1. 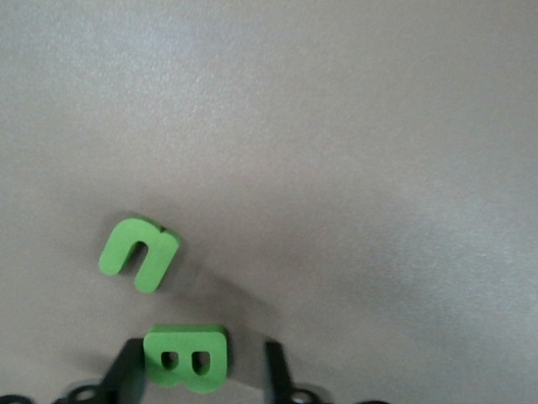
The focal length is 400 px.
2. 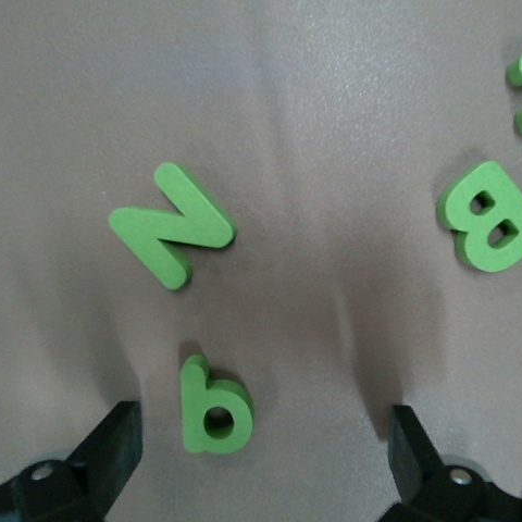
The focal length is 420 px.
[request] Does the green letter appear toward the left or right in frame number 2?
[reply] right
